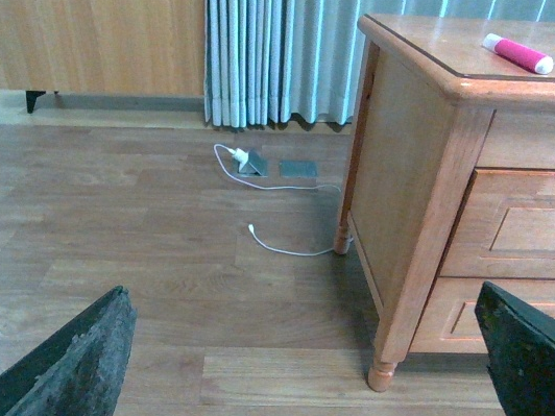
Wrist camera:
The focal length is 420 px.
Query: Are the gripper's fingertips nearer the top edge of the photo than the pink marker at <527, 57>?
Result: No.
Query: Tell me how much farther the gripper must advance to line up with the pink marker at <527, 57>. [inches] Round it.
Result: Approximately 14 in.
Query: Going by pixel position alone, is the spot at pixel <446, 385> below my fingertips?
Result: Yes.
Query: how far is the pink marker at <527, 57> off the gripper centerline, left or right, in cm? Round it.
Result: Looks like 25 cm to the right.
